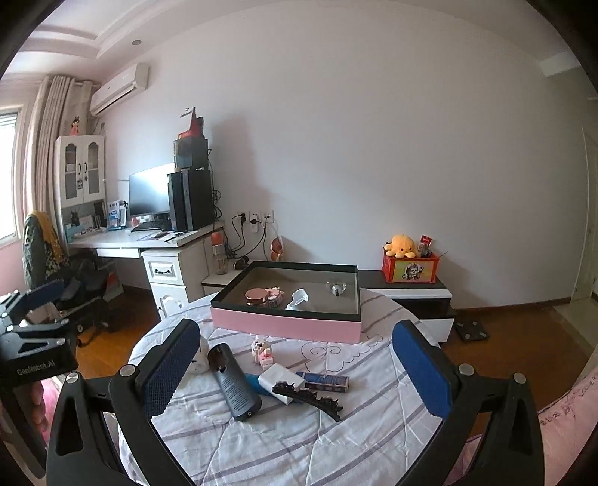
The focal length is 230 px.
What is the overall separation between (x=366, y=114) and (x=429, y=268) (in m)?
1.022

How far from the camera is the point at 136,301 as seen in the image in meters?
1.879

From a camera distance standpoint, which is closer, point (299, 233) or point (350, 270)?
point (350, 270)

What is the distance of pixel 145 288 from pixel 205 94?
185.9 centimetres

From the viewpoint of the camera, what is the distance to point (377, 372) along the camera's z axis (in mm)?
295

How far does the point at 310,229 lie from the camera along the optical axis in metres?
1.475

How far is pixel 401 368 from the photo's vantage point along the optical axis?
0.296 meters

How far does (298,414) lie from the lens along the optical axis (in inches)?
9.39

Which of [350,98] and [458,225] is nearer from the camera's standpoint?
[350,98]

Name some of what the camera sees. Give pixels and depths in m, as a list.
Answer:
- pink block toy (275, 296): 0.482 m
- round rose-gold jar (256, 297): 0.434 m
- white cup (299, 298): 0.446 m

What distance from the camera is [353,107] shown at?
119.6cm

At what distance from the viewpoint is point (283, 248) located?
1546mm

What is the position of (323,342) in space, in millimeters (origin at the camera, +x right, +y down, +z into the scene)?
(52, 151, 381)

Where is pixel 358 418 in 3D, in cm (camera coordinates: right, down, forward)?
(7.8, 19.8, 22.3)

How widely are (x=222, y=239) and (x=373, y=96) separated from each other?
1.322m

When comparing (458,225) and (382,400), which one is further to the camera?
(458,225)

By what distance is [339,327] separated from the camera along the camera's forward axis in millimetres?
367

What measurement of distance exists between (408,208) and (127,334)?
2229 mm
